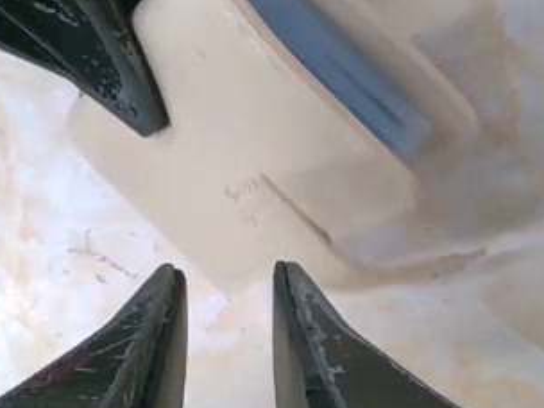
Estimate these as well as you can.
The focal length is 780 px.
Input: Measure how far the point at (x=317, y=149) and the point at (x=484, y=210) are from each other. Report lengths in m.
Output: 0.093 m
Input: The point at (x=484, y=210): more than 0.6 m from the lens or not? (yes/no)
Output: No
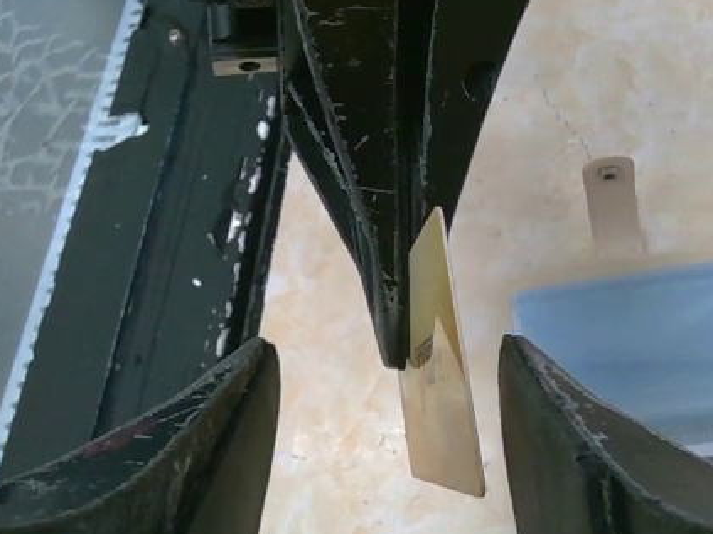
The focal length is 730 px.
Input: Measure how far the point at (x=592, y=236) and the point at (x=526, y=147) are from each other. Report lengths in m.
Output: 0.059 m
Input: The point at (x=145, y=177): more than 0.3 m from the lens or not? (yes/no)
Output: Yes
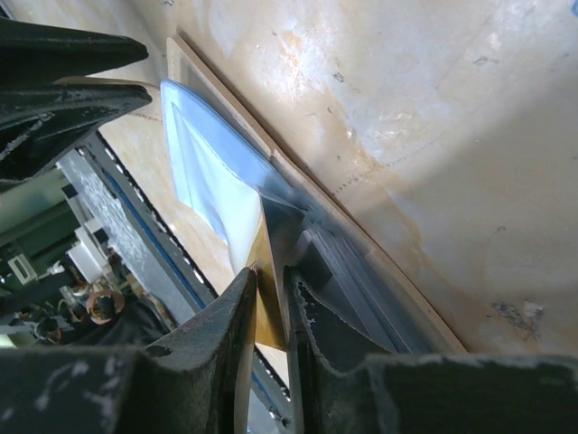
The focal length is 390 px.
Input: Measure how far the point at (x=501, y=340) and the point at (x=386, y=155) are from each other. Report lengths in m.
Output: 0.055 m
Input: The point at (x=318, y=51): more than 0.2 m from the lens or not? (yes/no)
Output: No
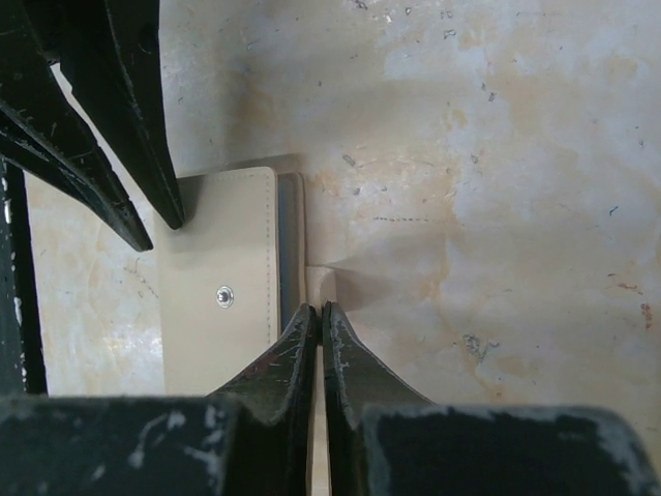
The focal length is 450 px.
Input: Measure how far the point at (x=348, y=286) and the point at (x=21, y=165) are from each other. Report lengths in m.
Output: 0.135 m
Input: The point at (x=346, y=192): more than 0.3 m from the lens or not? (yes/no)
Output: No
